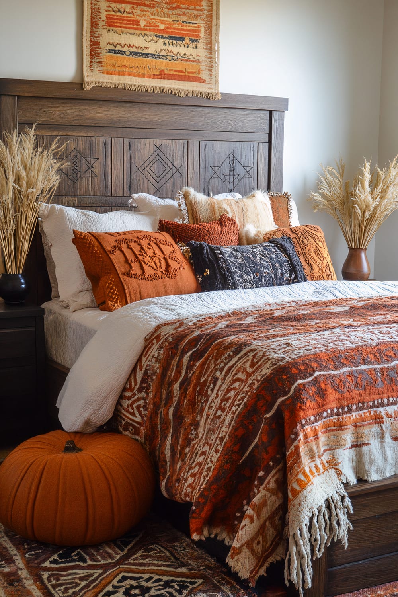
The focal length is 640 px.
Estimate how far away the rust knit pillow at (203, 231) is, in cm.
306.6
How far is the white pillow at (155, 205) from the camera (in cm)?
328.9
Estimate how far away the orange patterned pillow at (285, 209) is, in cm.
356.6
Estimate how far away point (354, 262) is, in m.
4.039
